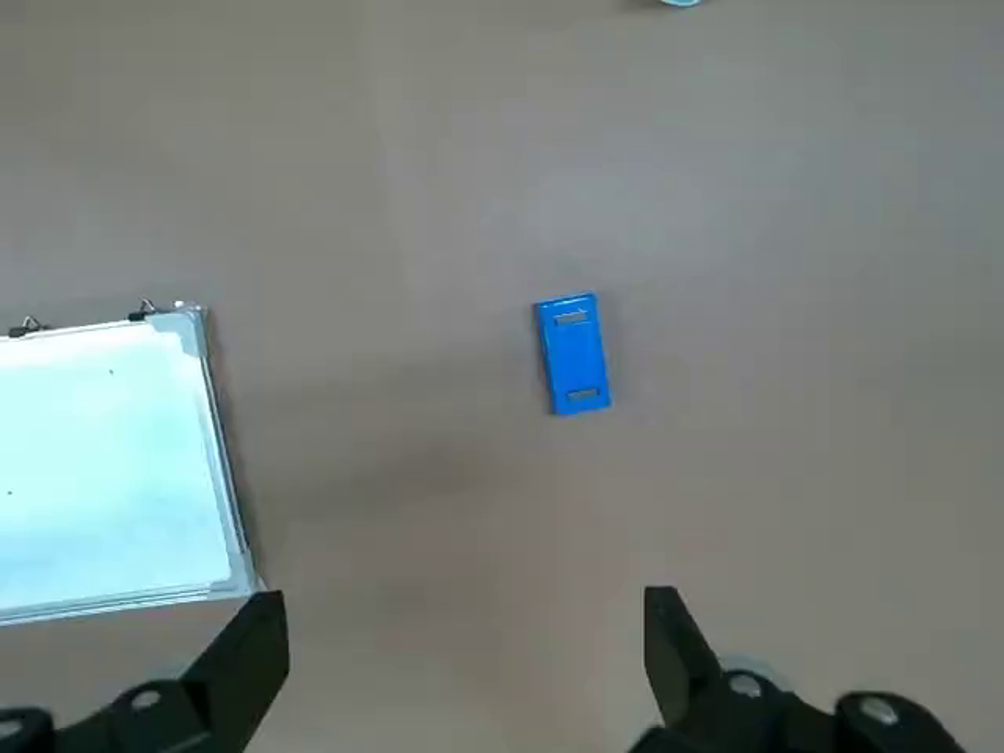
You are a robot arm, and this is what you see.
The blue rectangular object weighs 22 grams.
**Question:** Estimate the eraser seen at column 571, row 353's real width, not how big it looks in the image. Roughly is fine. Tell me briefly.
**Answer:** Around 6 centimetres, I'd say.

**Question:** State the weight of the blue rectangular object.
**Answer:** The blue rectangular object weighs 22 grams.

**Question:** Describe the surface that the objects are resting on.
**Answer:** They are on a smooth, plain, greyish-brown surface.

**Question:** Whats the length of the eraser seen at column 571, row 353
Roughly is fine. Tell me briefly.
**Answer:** Estimated 11 centimetres.

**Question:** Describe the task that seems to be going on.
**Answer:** The gripper seems to be getting ready to pick up the blue object, perhaps to use it on the whiteboard.

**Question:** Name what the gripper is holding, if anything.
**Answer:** Nothing, it's empty

